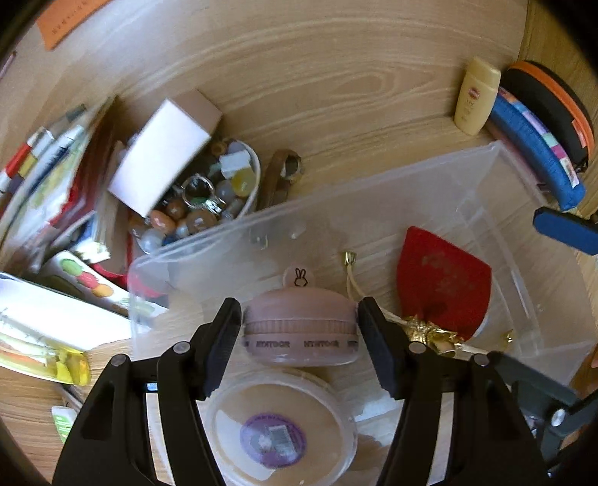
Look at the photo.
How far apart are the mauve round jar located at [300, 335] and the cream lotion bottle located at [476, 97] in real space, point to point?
29.8 cm.

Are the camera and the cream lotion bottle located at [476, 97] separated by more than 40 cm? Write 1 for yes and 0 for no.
0

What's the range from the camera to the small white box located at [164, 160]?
10.7 cm.

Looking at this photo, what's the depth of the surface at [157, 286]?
12.1 cm.

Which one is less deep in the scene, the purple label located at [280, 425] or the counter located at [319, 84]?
The purple label.

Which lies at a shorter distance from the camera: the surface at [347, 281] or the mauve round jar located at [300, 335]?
The mauve round jar located at [300, 335].

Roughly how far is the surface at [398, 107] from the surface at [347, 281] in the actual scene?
19.8 cm.

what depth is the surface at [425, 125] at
22.7 cm.

